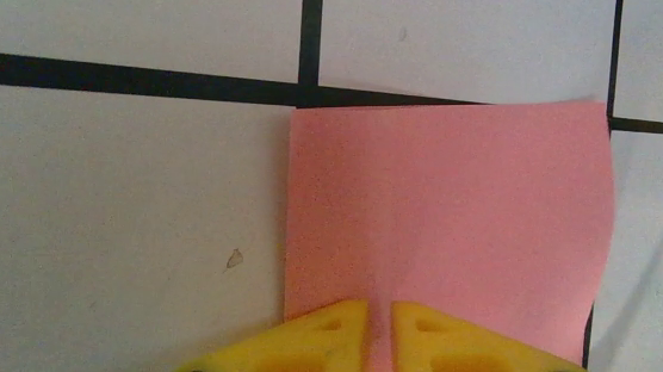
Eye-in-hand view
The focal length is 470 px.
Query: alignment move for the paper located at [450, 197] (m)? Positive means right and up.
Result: [0.016, 0.017]
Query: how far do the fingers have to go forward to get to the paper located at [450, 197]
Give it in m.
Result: 0.020
